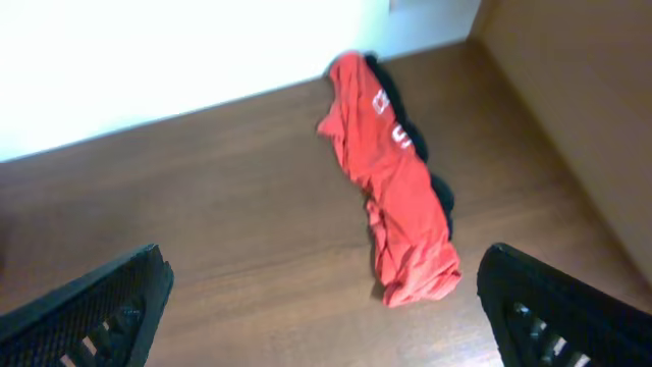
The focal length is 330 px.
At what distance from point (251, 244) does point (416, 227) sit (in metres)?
0.298

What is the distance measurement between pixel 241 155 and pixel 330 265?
0.302m

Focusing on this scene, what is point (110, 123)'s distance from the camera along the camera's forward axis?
2.432 feet

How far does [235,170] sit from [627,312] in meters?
0.675

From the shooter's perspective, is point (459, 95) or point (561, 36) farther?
point (459, 95)

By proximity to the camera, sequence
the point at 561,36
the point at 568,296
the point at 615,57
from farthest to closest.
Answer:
the point at 561,36, the point at 615,57, the point at 568,296

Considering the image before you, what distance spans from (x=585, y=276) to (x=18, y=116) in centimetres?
109.9

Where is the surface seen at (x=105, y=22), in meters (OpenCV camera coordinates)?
(-0.367, -0.269, 0.552)

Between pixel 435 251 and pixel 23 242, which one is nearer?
pixel 435 251

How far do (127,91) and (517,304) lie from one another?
78.0 cm

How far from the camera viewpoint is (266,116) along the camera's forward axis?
0.751 m

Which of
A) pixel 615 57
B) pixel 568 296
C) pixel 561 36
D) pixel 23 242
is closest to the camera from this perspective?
pixel 568 296

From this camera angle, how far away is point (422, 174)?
1.950 ft

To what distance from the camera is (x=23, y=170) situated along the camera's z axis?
735 millimetres

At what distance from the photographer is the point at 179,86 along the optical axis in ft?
2.307

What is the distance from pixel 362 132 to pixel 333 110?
94 mm

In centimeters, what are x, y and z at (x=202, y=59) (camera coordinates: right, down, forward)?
(-24.2, -24.7, 66.1)

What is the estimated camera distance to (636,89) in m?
0.492

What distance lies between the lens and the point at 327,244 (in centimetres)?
60.5

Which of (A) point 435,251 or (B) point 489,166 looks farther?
(B) point 489,166

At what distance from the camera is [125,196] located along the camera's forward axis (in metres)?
0.683

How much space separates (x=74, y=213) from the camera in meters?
0.673

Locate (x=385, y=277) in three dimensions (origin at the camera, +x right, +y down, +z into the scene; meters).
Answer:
(0.103, 0.156, 0.542)
